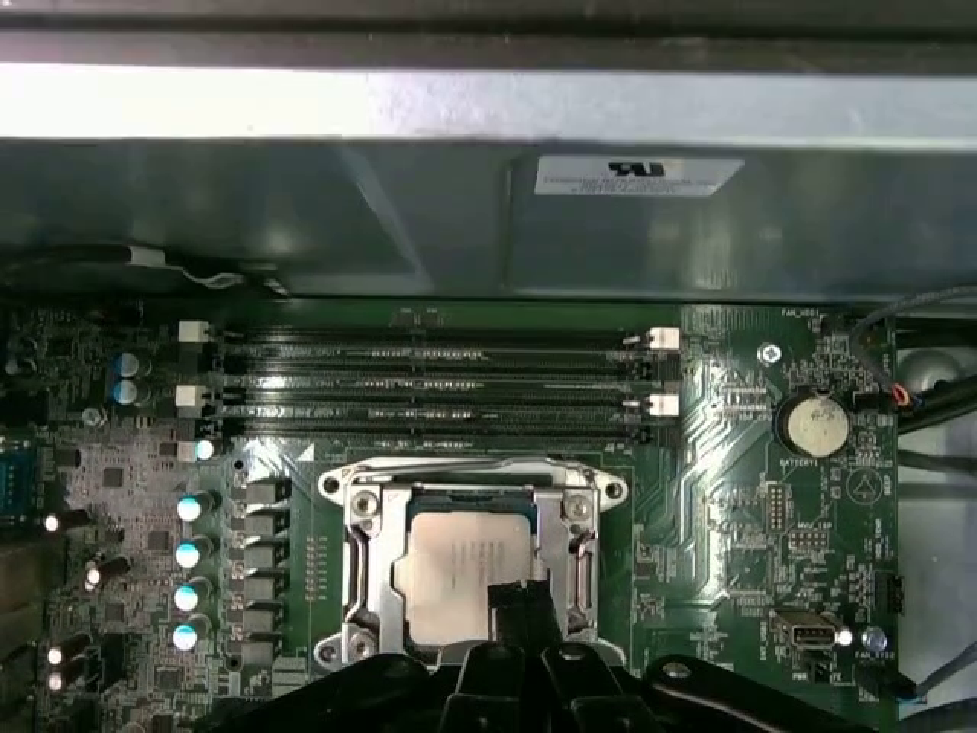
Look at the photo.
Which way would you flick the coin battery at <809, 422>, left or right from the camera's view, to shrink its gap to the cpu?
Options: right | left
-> left
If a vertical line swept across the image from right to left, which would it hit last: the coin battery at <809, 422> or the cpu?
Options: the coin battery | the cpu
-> the cpu
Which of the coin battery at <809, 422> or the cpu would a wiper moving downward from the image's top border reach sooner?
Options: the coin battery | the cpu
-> the coin battery
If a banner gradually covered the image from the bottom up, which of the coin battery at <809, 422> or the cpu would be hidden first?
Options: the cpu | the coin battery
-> the cpu
